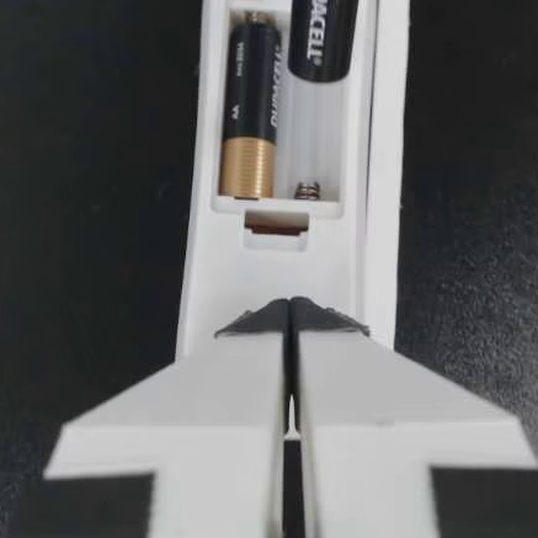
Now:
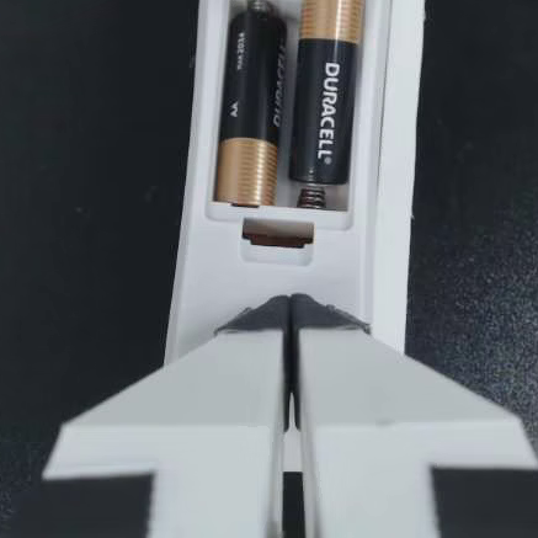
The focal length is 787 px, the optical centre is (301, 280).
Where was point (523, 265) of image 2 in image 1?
[503, 249]
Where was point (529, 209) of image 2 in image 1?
[508, 198]
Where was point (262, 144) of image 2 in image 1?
[262, 143]
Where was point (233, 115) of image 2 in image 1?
[234, 117]
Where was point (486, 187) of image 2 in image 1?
[468, 178]
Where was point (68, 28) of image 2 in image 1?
[82, 41]
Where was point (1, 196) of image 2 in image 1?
[24, 195]
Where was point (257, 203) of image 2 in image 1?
[258, 196]
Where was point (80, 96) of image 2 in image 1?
[94, 103]
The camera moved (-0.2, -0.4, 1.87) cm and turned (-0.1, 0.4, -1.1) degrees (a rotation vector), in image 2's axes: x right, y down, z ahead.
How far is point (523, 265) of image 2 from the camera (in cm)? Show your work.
In image 1: (503, 249)
Lens distortion: small
With the camera's turn undone = (503, 249) rotated by (0.1, -0.4, 1.1) degrees = (498, 252)
Shift in x = 498 - 523 = -25 px
Pixels from centre = 498 - 301 = 197 px
Depth = (focal length * move right - pixels from centre * move ahead) / shift = (787 * (-0.2) - 197 * 1.87) / (-25) = (-157.4 - 368.39) / (-25) = -525.79 / (-25) = 21.0 cm
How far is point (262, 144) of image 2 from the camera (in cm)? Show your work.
In image 1: (262, 143)
Lens distortion: small
With the camera's turn undone = (262, 143) rotated by (0.1, -0.4, 1.1) degrees = (259, 141)
Shift in x = 259 - 262 = -3 px, too small to triangulate
Depth by eye ~ 16.3 cm
